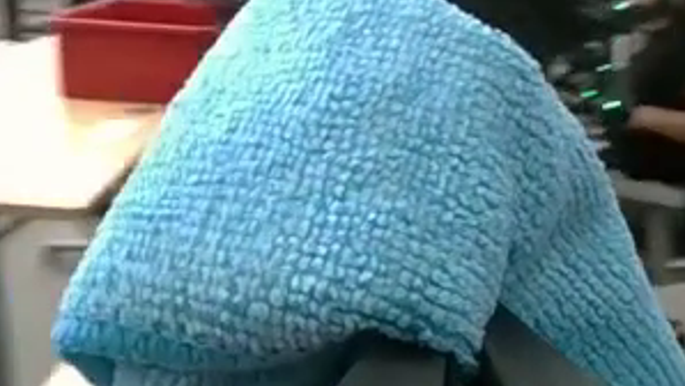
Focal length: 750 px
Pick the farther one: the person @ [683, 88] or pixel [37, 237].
Looks like pixel [37, 237].

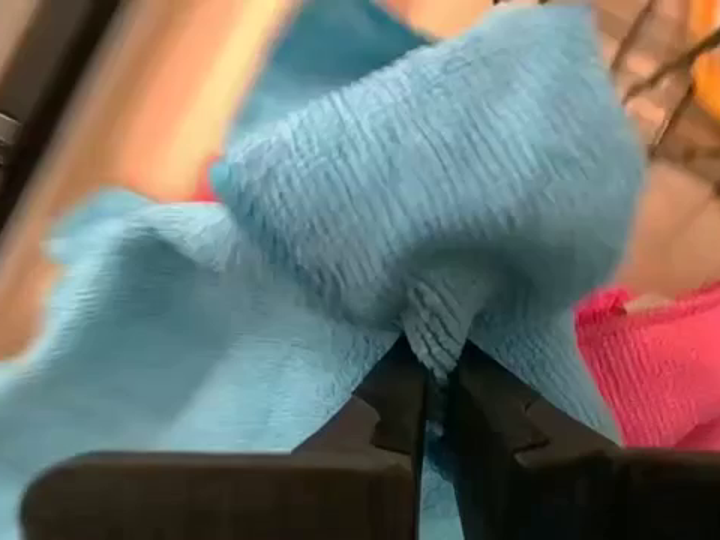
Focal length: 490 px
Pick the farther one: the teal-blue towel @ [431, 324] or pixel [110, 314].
Looks like pixel [110, 314].

